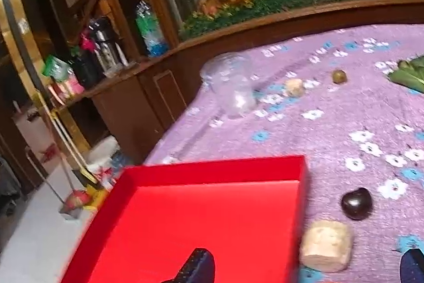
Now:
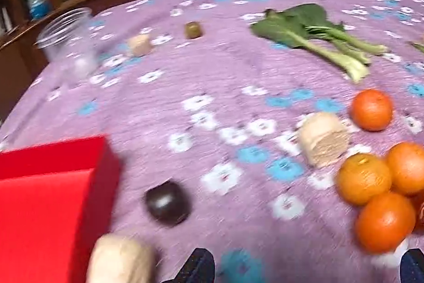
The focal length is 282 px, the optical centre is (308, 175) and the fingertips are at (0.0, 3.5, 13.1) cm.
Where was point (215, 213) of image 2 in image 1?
[390, 212]
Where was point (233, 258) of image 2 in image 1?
[406, 239]
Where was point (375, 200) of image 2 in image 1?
out of view
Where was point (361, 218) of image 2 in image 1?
out of view
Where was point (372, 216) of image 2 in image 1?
out of view
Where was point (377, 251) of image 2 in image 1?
out of view
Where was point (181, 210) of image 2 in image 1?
[367, 210]
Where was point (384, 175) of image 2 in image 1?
out of view
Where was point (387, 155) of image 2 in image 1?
out of view
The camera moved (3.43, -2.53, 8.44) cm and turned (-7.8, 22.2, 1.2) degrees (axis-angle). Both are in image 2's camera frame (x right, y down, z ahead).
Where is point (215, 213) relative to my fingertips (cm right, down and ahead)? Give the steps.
Match in image 1: (390, 212)
Lens distortion: too large to triangulate
Depth by eye ≈ 16.3 cm
Right of the camera ≈ -5.6 cm
Down from the camera ≈ 2.3 cm
Offset = (right, down, depth) - fingertips = (-5.6, 2.3, 16.3) - (0.0, 3.5, 13.1) = (-5.6, -1.2, 3.2) cm
If I closed now, would that point be between the fingertips? no
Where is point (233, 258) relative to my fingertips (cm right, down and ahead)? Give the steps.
Match in image 1: (406, 239)
Lens distortion: small
Corrected for the turn = (406, 239) rotated by (7.8, -22.2, -1.2) degrees = (293, 196)
Parallax in y = 196 - 258 = -62 px
Pixels from centre = 196 - 175 = 21 px
Depth = (focal length × move down - pixels from centre × move ahead) / parallax = (282 × (-2.53) - 21 × 8.44) / (-62) = (-713.46 - 177.24) / (-62) = -890.7 / (-62) = 14.4 cm
Right of the camera ≈ -4.1 cm
Down from the camera ≈ 4.5 cm
Offset = (right, down, depth) - fingertips = (-4.1, 4.5, 14.4) - (0.0, 3.5, 13.1) = (-4.1, 1.0, 1.3) cm
If I closed now, would that point be between the fingertips? maybe
